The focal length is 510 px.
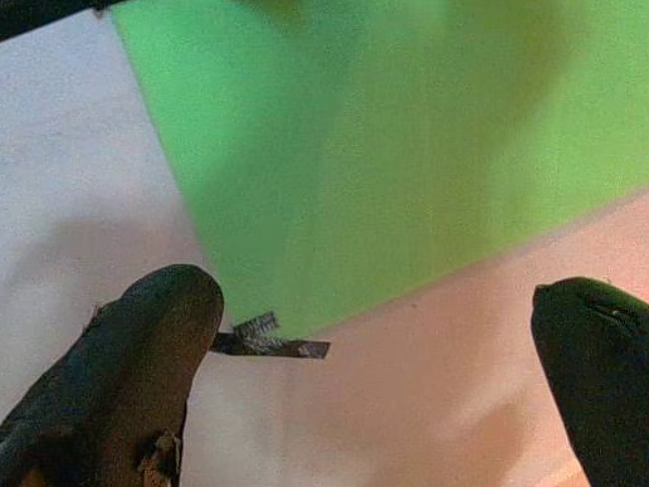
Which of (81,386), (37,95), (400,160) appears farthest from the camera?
(400,160)

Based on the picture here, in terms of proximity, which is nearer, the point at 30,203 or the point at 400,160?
the point at 30,203

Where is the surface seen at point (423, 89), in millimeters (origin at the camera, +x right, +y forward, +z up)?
(61, 319, 95)

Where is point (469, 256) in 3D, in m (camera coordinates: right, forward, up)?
(0.119, 0.417, -0.010)

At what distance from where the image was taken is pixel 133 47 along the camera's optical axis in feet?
0.811

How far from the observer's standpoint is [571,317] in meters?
0.085

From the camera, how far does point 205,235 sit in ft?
1.025

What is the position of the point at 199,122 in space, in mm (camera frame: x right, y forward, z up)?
(-67, 276, 65)

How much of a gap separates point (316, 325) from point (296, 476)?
0.193m

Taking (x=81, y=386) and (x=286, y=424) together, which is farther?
(x=286, y=424)

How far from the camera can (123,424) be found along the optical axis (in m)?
0.064

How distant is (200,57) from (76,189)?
0.314 ft

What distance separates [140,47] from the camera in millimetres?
248

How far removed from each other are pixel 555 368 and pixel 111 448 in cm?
7.4

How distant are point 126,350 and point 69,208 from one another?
23.6cm

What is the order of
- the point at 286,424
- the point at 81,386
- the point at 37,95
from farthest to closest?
the point at 286,424 > the point at 37,95 > the point at 81,386

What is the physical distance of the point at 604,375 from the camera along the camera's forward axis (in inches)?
3.04

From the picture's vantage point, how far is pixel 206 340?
0.095 m

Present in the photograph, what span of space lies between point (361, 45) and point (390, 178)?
90 mm

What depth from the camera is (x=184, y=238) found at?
0.309m

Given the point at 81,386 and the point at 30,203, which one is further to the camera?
the point at 30,203

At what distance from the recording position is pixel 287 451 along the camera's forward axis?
1.517 feet

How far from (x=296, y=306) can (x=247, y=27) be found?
0.190m
